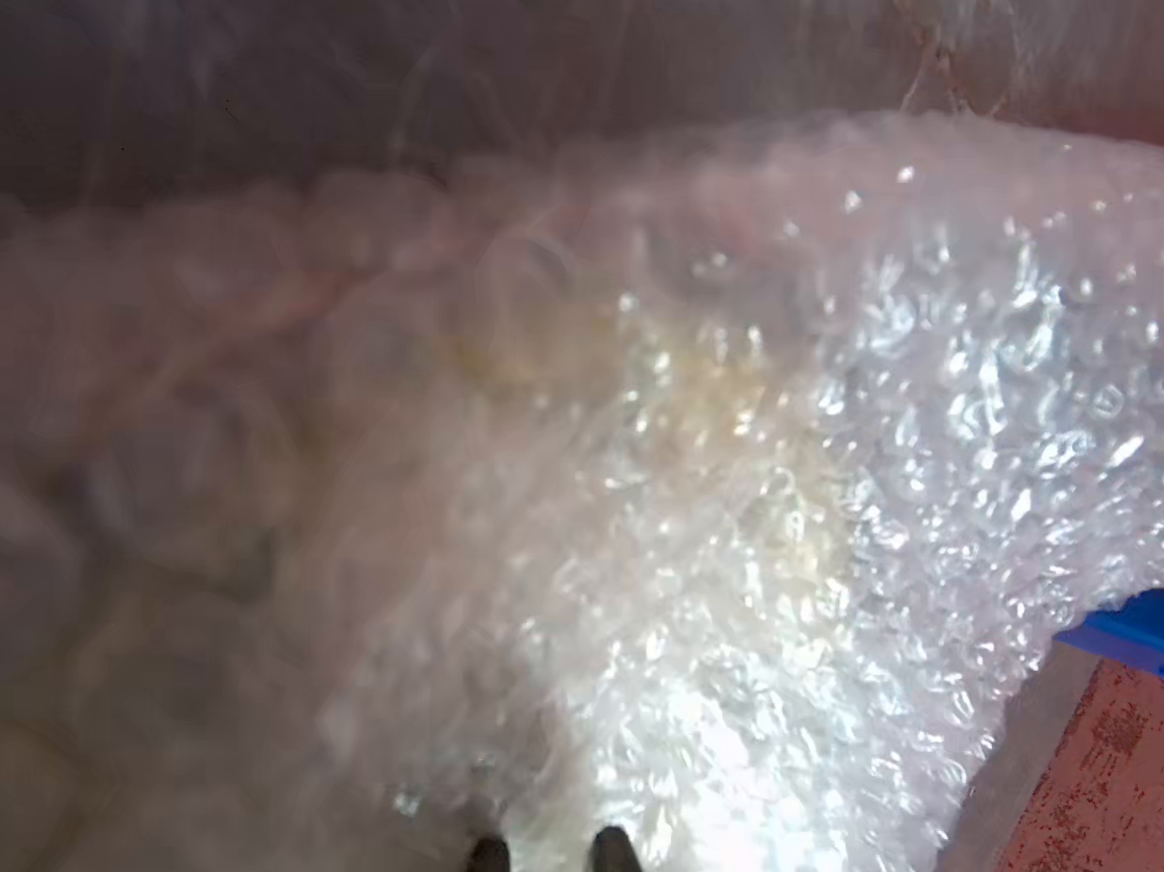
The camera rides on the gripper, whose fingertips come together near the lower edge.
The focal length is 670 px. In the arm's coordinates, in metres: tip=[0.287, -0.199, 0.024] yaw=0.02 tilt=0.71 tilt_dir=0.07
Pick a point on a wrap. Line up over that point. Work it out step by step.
Wrap: pixel (898, 427)
Where the gripper would land: (546, 850)
Error right in the image ≈ 0.064 m
Error up in the image ≈ 0.048 m
Image right, in the arm's axes = (cos(yaw), sin(yaw)) = (cos(0.02), sin(0.02)) = (1.000, 0.020)
Image up, in the arm's axes = (-sin(yaw), cos(yaw)) = (-0.020, 1.000)
Move = error right × image right + error up × image up = 0.064 × (1.000, 0.020) + 0.048 × (-0.020, 1.000) = (0.063, 0.049) m
New position = tip + move = (0.287, -0.199) + (0.063, 0.049) = (0.350, -0.150) m
Distance to move = √(0.063² + 0.049²) = 0.080 m
Lined up already (within 0.02 m)? 0.080 ≥ 0.02, so no
